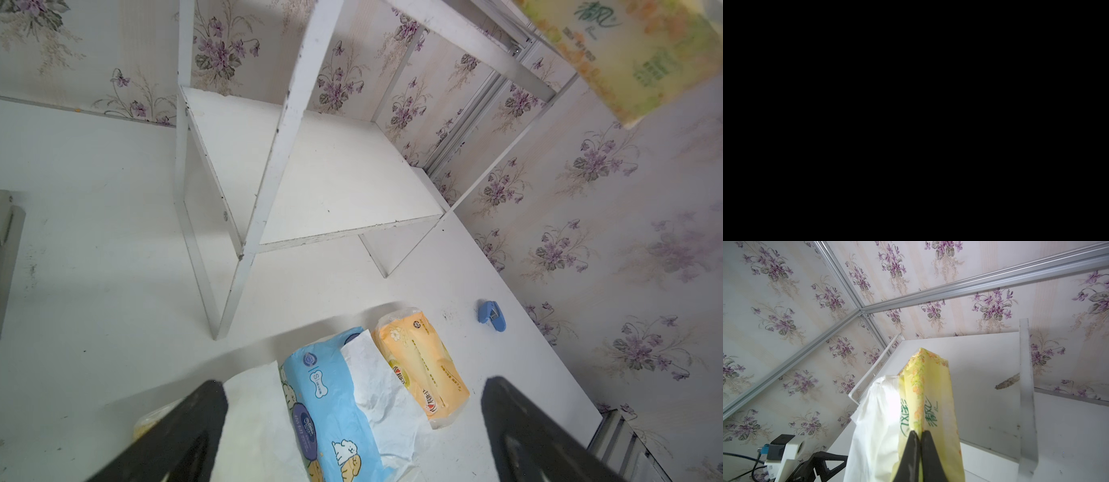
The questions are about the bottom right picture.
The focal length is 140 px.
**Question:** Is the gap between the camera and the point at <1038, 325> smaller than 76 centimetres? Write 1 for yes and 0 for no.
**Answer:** 1

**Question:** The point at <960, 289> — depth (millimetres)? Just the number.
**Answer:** 399

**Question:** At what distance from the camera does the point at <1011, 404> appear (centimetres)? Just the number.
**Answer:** 16.2

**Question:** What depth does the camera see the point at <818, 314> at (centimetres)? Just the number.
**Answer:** 63.4

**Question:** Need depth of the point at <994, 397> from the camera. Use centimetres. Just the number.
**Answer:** 17.7

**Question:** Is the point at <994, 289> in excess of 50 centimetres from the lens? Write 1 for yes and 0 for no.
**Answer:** 0

